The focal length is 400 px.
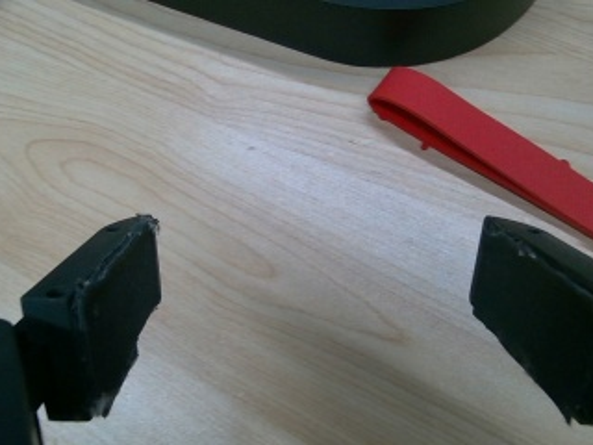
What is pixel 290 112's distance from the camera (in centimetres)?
16.7

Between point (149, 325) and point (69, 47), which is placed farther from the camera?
point (69, 47)

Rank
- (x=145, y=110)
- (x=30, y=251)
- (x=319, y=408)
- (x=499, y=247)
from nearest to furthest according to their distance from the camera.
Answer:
(x=499, y=247) → (x=319, y=408) → (x=30, y=251) → (x=145, y=110)

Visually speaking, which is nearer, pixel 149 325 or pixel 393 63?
pixel 149 325

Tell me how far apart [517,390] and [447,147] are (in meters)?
0.085

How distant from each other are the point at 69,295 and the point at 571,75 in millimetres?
192

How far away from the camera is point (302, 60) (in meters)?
0.177

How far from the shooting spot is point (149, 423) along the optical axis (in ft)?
0.418

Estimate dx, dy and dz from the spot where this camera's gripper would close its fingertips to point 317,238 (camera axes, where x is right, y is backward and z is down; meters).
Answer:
(0.003, -0.034, -0.001)

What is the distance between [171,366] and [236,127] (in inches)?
3.76

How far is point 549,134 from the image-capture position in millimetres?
155

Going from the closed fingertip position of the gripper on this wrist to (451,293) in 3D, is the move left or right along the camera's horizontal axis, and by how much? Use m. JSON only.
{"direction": "right", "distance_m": 0.047}

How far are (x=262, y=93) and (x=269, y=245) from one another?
0.069 m

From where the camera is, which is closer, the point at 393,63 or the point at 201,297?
the point at 201,297

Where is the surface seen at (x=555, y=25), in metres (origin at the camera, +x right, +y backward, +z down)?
(0.109, -0.174, -0.084)

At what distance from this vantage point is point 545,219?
0.144 meters

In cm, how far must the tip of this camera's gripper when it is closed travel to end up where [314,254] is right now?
3.2

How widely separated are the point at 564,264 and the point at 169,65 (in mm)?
171

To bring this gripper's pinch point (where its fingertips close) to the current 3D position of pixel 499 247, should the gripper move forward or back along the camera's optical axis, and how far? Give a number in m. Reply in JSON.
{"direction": "back", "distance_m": 0.026}

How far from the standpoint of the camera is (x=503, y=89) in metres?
0.164

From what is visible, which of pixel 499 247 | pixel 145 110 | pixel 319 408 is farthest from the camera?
pixel 145 110

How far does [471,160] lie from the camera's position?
15.0 centimetres

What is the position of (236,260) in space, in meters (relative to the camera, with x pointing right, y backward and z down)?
(-0.022, -0.146, 0.014)

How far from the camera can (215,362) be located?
0.437 ft

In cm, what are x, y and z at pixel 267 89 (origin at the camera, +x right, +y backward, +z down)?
(-1.3, -17.2, -5.7)

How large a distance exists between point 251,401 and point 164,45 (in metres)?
0.159

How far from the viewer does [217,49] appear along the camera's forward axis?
0.183 metres
